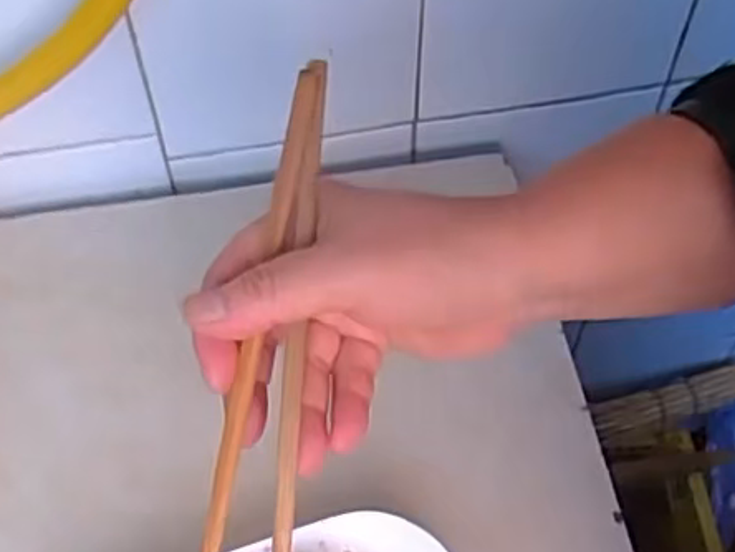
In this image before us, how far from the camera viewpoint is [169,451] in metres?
0.457

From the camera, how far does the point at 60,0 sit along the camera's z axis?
0.474 metres

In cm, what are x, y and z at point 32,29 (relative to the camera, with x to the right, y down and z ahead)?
(-17.2, -12.3, 48.2)

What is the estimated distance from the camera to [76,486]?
450 mm

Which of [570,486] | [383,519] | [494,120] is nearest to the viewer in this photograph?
[383,519]

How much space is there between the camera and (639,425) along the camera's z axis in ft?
2.734

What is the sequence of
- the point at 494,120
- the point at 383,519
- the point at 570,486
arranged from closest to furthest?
the point at 383,519 < the point at 570,486 < the point at 494,120

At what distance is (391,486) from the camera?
456 millimetres

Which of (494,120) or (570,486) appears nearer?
(570,486)

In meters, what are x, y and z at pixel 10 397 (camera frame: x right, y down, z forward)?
(-0.191, 0.065, 0.480)

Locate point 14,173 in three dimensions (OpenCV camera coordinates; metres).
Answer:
(-0.209, -0.059, 0.546)

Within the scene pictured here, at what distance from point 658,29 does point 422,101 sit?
0.443 feet

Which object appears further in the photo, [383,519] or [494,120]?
[494,120]

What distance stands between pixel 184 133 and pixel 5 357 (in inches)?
6.47

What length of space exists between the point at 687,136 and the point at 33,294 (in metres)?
0.353

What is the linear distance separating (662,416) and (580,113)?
0.356m

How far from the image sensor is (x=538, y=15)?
54.2 cm

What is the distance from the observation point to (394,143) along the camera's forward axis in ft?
1.926

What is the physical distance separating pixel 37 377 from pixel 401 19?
274mm

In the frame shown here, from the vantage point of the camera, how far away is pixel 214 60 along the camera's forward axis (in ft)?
1.697

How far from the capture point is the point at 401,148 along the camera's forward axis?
0.591 m

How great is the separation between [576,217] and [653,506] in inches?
25.23
